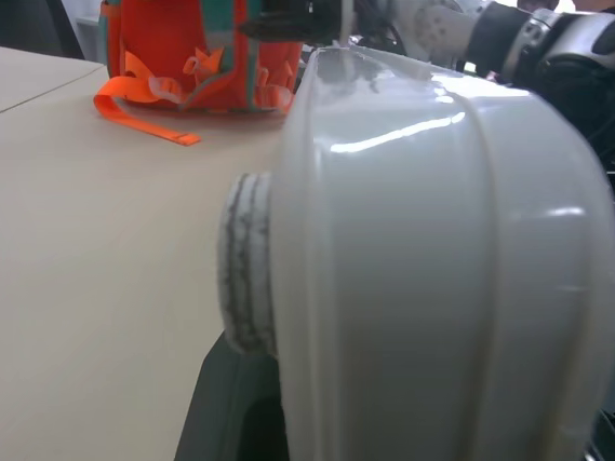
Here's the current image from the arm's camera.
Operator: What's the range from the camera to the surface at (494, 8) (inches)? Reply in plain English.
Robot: The distance between the lens and the surface at (494, 8) is 14.3 in.
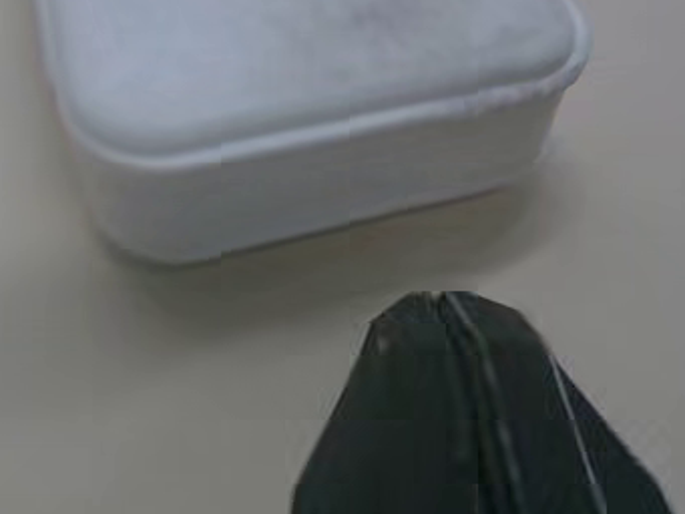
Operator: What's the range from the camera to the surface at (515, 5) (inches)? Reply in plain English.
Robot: The distance between the lens and the surface at (515, 5) is 4.8 in.
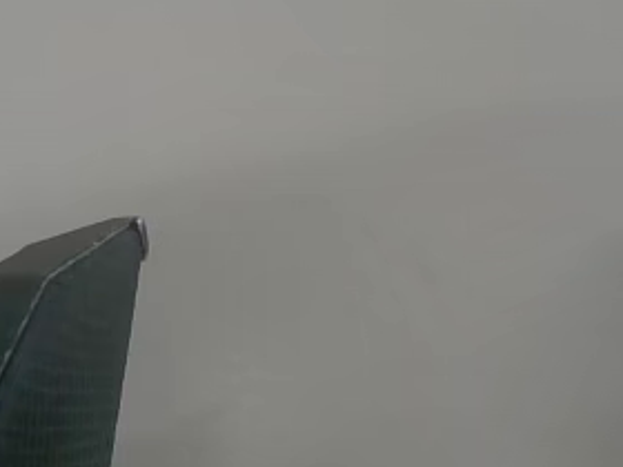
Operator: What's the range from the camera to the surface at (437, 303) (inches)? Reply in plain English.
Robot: The distance between the lens and the surface at (437, 303) is 4.7 in.
